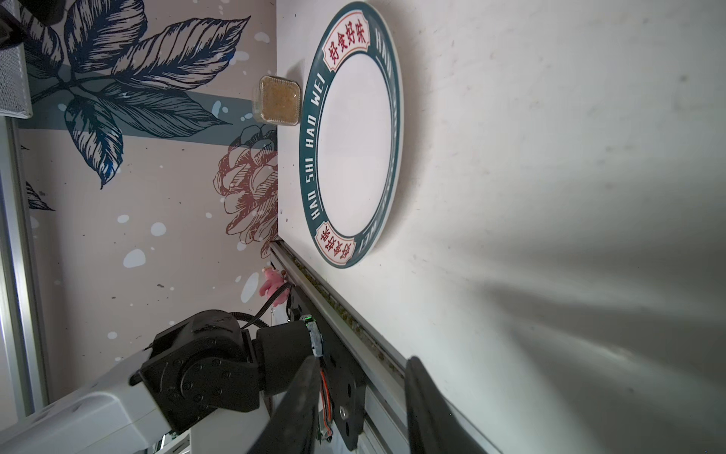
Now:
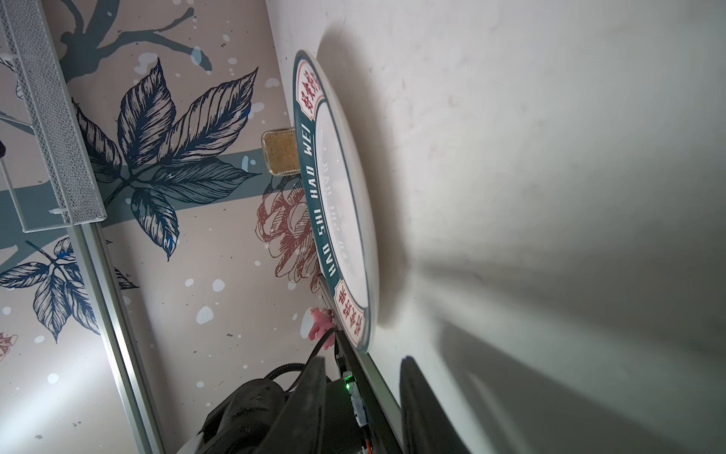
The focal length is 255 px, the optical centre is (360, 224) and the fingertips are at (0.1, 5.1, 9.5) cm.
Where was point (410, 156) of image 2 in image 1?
[444, 97]
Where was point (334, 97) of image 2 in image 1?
[395, 40]
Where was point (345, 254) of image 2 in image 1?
[338, 196]
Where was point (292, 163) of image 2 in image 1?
[284, 114]
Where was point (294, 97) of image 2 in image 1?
[320, 45]
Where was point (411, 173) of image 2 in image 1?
[443, 109]
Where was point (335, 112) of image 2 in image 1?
[390, 56]
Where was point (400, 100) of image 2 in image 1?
[446, 55]
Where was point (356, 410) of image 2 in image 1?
[313, 343]
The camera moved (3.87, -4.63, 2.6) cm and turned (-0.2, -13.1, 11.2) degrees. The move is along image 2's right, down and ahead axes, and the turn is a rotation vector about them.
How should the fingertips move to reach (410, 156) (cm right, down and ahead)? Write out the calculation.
In image 1: (444, 97)
Lens distortion: small, but non-square pixels can throw off triangulation
Depth by eye ≈ 8.7 cm
Right of the camera ≈ 1.7 cm
Down from the camera ≈ -2.1 cm
Offset = (right, down, depth) - fingertips = (1.7, -2.1, 8.7) - (0.1, 5.1, 9.5) = (1.6, -7.2, -0.8) cm
Would the fingertips close on that exact spot? no
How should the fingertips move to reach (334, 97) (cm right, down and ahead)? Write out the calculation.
In image 1: (395, 40)
Lens distortion: small
Without the rotation = (395, 40) rotated by (0.2, 13.1, -11.2) degrees = (418, 21)
Parallax in x = 418 - 334 = 84 px
Pixels from centre = 418 - 360 = 58 px
Depth = (focal length × move right - pixels from centre × move ahead) / parallax = (255 × 3.87 - 58 × 2.6) / 84 = (986.85 - 150.8) / 84 = 836.05 / 84 = 10.0 cm
Right of the camera ≈ -1.0 cm
Down from the camera ≈ -4.6 cm
Offset = (right, down, depth) - fingertips = (-1.0, -4.6, 10.0) - (0.1, 5.1, 9.5) = (-1.1, -9.7, 0.5) cm
Would the fingertips close on that exact spot? no
